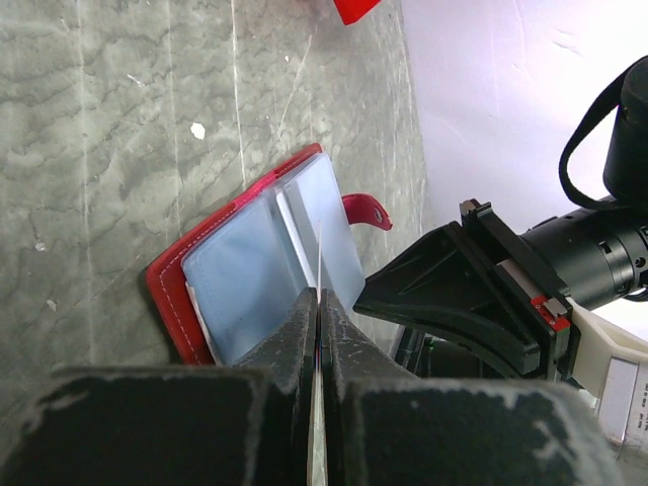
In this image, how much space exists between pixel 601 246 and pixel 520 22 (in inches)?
17.32

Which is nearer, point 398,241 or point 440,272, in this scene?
point 440,272

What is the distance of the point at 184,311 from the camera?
0.423ft

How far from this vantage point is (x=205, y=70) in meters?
0.16

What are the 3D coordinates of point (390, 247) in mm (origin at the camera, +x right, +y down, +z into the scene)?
(66, 2, 391)

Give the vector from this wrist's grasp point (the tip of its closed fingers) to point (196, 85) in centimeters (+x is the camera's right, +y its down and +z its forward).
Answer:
(-5.1, -8.3, 0.8)

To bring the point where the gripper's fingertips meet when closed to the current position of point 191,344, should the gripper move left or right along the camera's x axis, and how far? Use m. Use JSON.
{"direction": "left", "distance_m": 0.045}

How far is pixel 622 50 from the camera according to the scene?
49.0 cm

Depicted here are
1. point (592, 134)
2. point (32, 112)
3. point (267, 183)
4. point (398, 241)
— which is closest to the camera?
point (32, 112)

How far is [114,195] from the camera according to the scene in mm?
121

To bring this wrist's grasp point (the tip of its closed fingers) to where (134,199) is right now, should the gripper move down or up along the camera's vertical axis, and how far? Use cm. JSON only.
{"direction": "up", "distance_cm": 3.4}

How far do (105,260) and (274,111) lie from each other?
0.13 meters

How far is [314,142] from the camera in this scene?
251 millimetres

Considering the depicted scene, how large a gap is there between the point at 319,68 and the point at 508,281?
18.1cm

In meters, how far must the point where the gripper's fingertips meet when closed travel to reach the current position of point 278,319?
0.04

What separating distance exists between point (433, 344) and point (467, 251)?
0.751ft

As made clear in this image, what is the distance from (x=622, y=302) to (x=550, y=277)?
0.55 m

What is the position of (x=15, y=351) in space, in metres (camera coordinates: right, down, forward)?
(-0.074, 0.025, 0.094)

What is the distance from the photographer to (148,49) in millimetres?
136

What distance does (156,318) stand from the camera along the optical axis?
132 millimetres

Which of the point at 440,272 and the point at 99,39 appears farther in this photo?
the point at 440,272

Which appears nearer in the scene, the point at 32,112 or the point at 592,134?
the point at 32,112

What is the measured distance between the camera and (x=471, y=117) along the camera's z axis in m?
0.59

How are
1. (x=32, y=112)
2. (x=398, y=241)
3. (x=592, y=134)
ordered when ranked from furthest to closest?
1. (x=592, y=134)
2. (x=398, y=241)
3. (x=32, y=112)

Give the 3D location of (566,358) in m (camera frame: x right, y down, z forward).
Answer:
(0.126, 0.059, 0.203)

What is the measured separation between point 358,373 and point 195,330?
0.08m

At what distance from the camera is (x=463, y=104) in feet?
1.92
